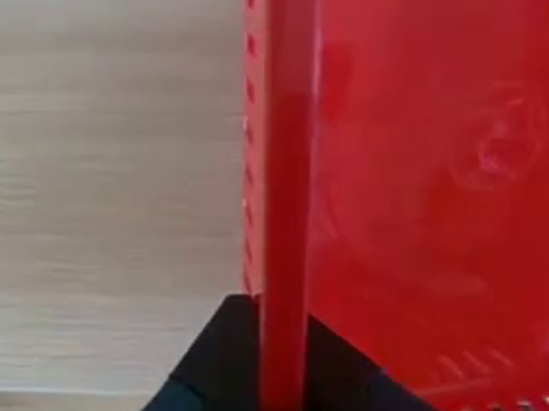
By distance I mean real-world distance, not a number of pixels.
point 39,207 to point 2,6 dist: 3.9 inches
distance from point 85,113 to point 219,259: 4.0 inches
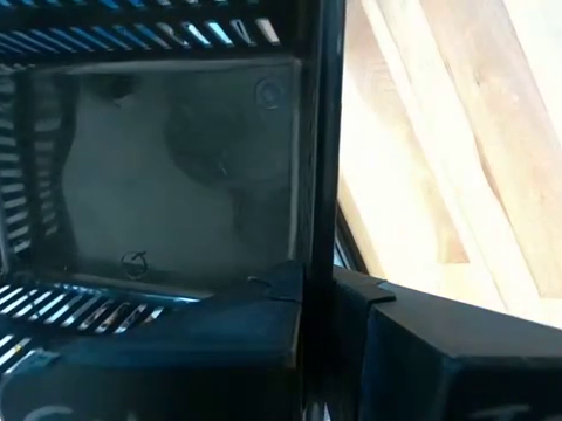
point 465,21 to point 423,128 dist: 3.2 inches
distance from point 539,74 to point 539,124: 1.1 inches
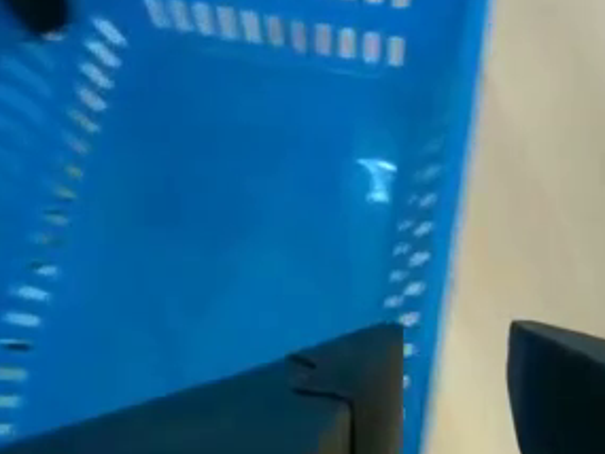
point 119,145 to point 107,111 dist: 0.4 inches
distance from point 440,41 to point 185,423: 5.7 inches
